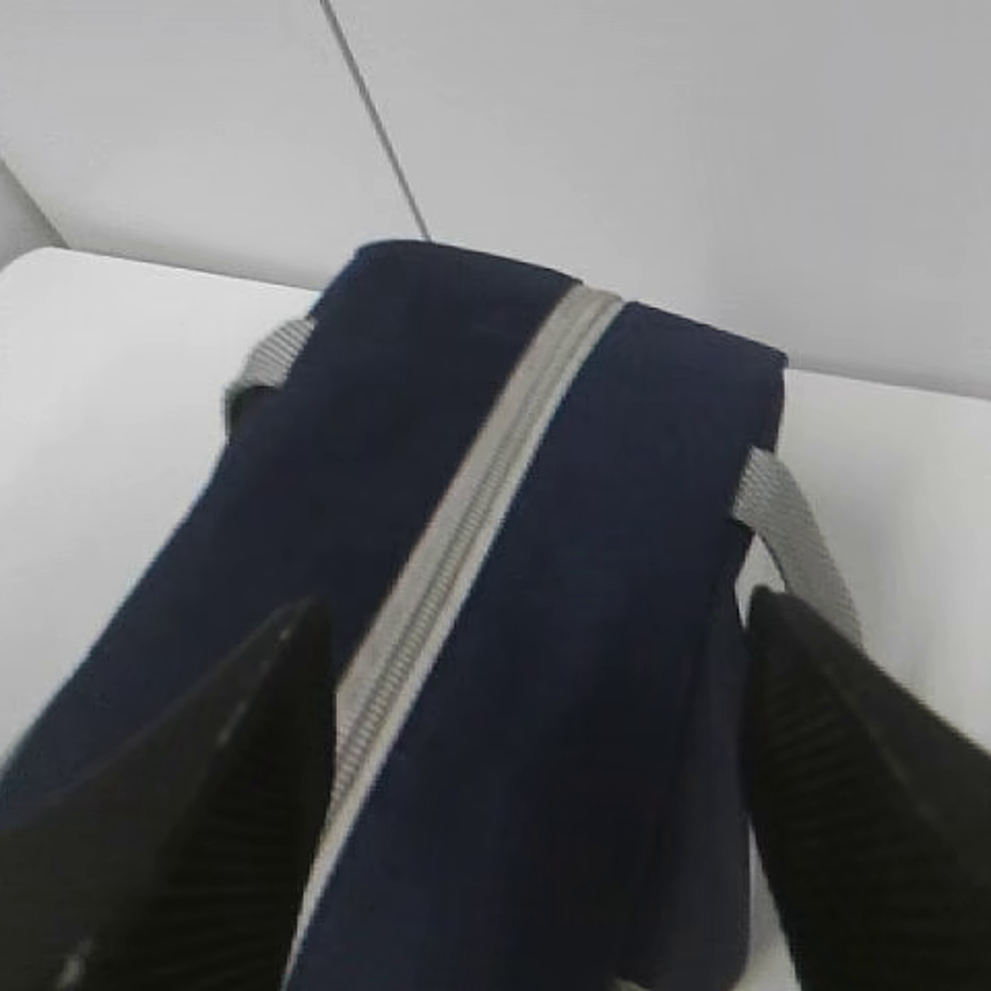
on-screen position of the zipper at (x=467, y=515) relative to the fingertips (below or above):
above
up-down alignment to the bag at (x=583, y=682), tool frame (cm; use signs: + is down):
4.7
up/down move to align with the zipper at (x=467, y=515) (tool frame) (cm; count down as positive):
2.9
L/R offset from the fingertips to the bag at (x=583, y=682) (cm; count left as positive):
-1.0
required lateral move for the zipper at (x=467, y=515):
left
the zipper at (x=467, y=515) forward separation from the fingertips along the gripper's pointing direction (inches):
3.8
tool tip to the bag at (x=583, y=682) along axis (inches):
2.4
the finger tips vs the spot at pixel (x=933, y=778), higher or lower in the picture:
higher
